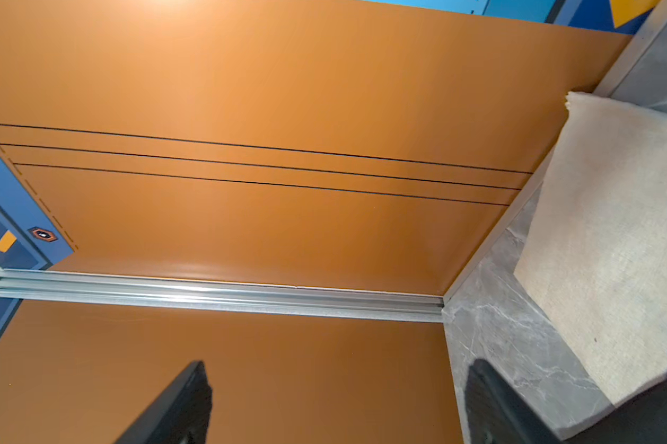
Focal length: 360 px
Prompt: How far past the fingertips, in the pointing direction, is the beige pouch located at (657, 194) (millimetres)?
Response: 205 millimetres

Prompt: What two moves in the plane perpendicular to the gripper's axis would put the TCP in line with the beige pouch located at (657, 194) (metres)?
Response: 0.271 metres right / 0.060 metres down

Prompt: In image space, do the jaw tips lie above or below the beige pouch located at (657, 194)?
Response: below

